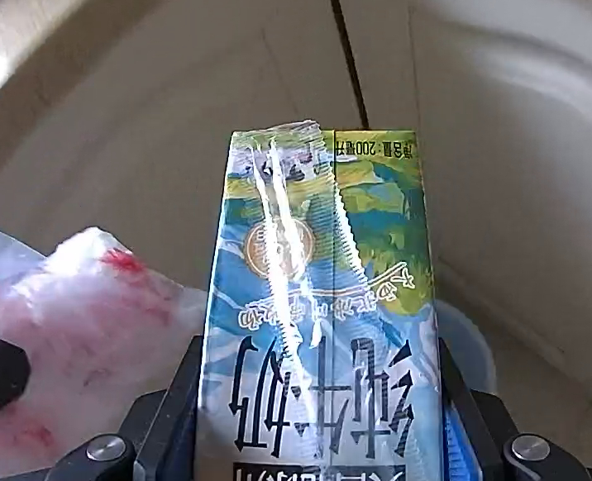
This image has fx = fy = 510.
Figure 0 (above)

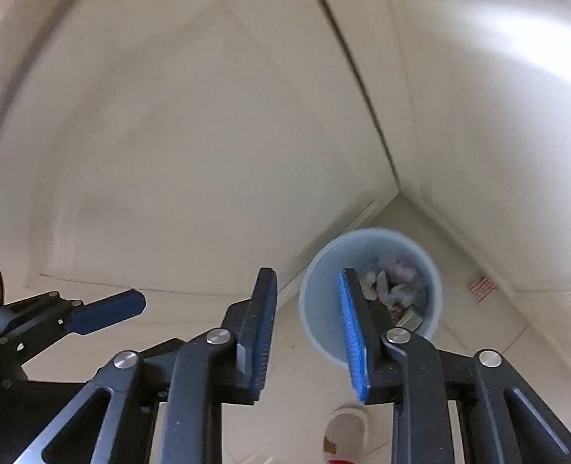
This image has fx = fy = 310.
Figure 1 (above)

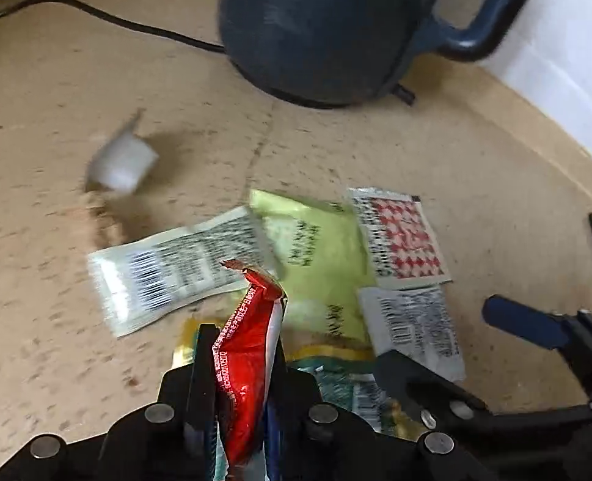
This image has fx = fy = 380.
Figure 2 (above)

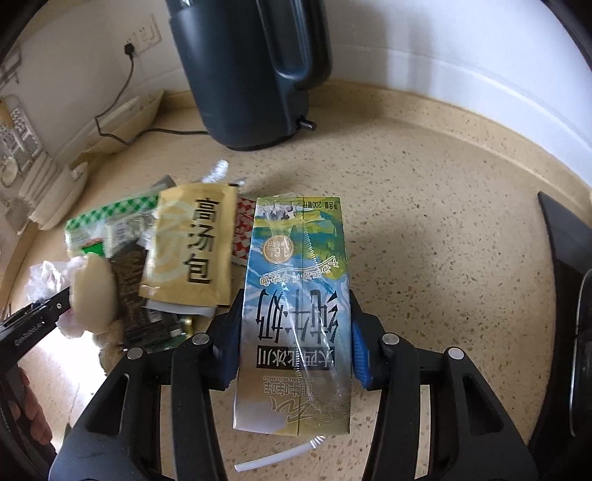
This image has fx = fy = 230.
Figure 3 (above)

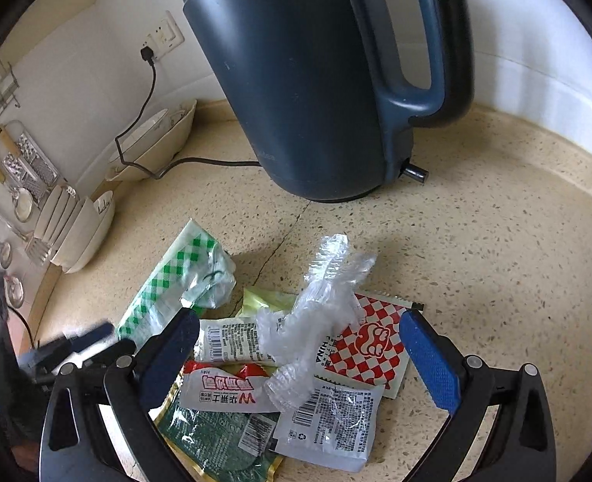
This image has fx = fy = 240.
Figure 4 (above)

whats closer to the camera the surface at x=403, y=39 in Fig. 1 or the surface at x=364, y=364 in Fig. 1 The surface at x=364, y=364 in Fig. 1.
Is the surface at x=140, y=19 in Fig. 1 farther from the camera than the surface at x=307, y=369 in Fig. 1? No.
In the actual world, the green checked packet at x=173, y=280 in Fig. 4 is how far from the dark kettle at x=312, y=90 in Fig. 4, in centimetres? 15.7 cm.
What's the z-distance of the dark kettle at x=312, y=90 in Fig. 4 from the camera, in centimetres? 11.9 cm.
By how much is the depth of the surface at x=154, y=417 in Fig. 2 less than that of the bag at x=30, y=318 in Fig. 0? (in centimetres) 5.8 cm.
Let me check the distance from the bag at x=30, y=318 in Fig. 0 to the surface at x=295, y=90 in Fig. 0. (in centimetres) 31.8 cm.
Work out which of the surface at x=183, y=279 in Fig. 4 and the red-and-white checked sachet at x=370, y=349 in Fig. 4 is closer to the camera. The red-and-white checked sachet at x=370, y=349 in Fig. 4.
